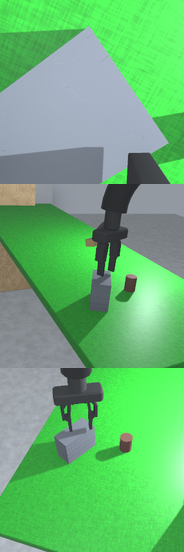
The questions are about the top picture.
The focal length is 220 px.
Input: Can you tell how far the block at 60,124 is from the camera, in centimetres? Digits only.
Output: 8.5
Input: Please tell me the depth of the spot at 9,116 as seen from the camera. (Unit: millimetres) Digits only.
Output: 83
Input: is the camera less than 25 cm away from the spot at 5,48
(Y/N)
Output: Y.
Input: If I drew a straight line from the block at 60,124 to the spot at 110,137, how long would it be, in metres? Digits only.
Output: 0.021
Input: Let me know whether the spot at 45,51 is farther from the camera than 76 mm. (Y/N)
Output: Y.
